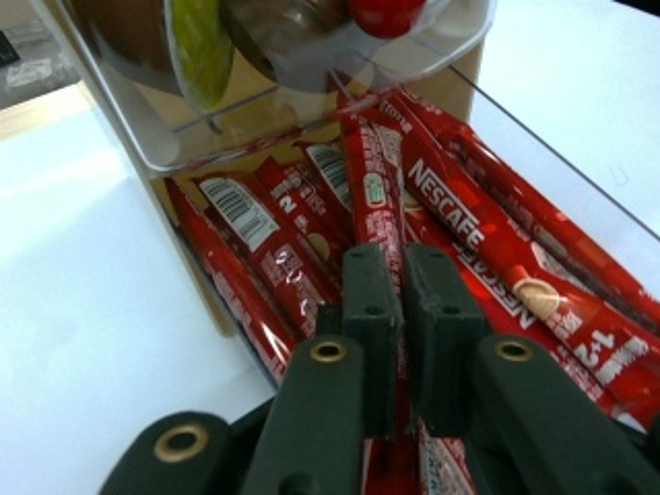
Say the depth of point (570, 322). No need to be exact. Reply in plain English.
13 cm, roughly.
Say the depth of point (100, 415). No need to be exact. Reply in plain English.
19 cm, roughly.
Say the depth of point (640, 401). No need to be exact. Reply in plain English.
11 cm, roughly.
